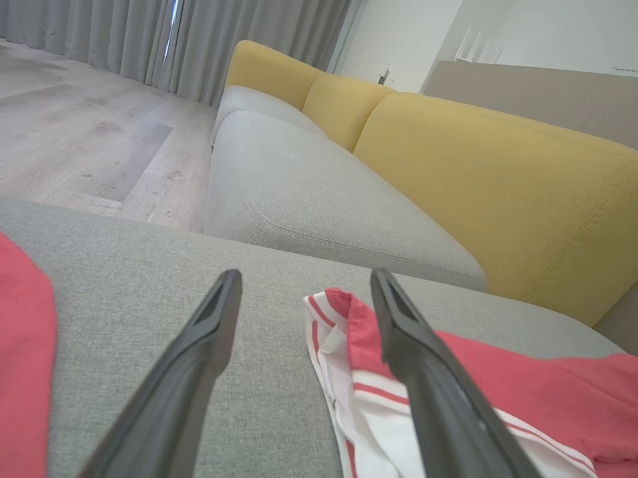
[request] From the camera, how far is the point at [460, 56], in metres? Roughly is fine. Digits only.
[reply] 1.70
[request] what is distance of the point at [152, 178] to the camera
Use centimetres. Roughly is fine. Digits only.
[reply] 125
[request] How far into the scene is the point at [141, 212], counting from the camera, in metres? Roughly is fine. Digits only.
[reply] 1.00
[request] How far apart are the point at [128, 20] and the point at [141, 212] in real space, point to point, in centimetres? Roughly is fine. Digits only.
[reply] 272
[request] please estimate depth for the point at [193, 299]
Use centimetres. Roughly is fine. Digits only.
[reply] 21
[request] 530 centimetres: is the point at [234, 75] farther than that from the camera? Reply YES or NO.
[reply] NO.
